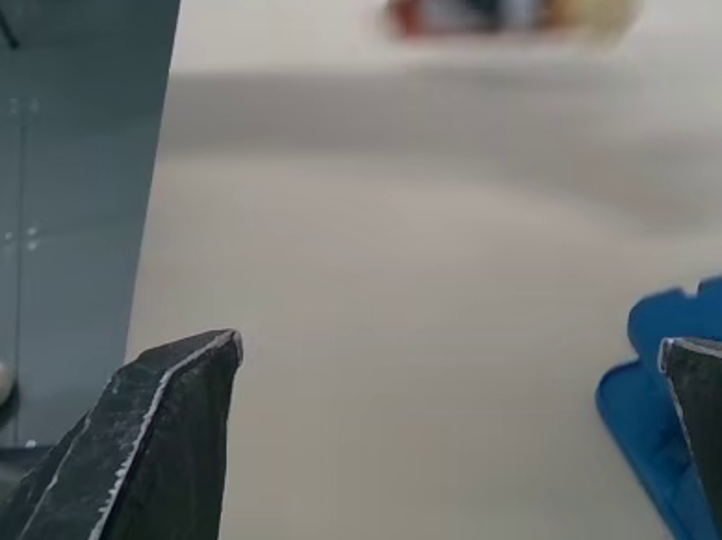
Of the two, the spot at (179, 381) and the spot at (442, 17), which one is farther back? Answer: the spot at (442, 17)
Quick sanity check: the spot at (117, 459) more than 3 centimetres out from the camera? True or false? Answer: true
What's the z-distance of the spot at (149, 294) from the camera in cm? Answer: 29.0 centimetres
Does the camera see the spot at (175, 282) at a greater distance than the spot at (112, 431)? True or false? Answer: true
